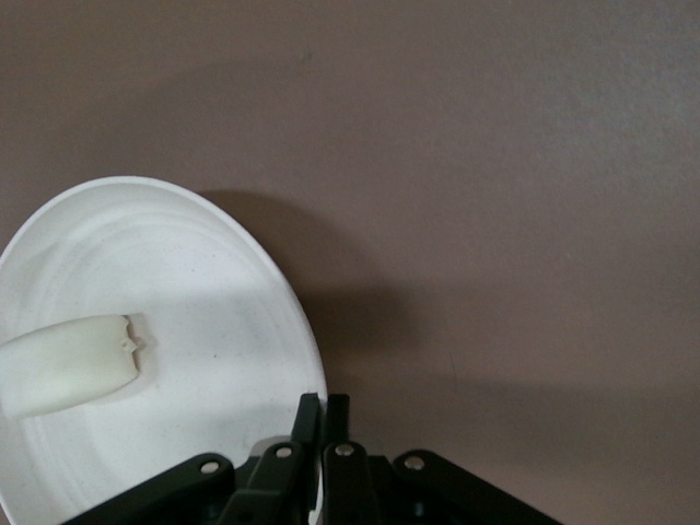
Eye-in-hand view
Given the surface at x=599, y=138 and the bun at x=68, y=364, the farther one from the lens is the bun at x=68, y=364.
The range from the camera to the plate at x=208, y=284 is 22 cm.
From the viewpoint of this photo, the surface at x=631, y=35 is 16 cm away.
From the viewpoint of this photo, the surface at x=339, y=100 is 19 cm away.
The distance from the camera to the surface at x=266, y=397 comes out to 21 cm.
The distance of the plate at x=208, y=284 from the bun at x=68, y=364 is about 8 cm.
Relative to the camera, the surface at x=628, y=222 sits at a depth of 17 cm.
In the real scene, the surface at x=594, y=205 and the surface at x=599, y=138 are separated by 3 cm, point to point.
